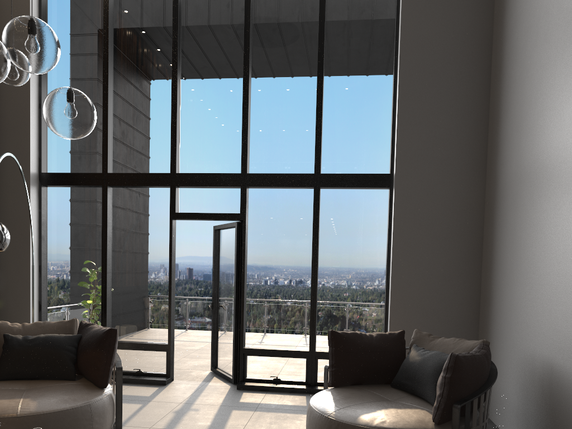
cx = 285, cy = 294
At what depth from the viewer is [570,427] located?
123 inches

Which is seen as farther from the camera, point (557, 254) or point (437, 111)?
point (437, 111)

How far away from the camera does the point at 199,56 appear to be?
19.0 ft

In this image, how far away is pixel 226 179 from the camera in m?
5.73

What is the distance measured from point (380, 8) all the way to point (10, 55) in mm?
4727

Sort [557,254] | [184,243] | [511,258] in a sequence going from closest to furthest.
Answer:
1. [557,254]
2. [511,258]
3. [184,243]

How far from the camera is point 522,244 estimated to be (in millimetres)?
4085

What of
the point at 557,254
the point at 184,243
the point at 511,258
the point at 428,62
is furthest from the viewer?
the point at 184,243

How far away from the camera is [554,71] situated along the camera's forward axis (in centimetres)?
355

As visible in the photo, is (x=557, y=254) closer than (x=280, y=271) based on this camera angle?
Yes

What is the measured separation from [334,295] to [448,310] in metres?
1.28

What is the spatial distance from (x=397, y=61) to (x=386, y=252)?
2.11 meters

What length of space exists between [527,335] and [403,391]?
3.54 feet

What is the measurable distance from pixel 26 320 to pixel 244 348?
269 centimetres

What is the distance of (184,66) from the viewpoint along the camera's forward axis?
583 cm

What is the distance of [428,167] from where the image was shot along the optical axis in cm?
528

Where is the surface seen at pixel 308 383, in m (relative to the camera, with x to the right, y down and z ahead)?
(0.26, 1.05, 5.77)

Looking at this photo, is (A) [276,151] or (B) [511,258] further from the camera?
(A) [276,151]

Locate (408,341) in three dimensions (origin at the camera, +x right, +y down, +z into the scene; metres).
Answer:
(1.35, 0.52, 5.40)

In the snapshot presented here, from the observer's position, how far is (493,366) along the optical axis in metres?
3.80

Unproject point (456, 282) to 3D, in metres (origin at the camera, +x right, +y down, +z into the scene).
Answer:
(1.85, -0.13, 5.31)

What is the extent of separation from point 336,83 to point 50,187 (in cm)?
372

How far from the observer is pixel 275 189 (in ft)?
18.9
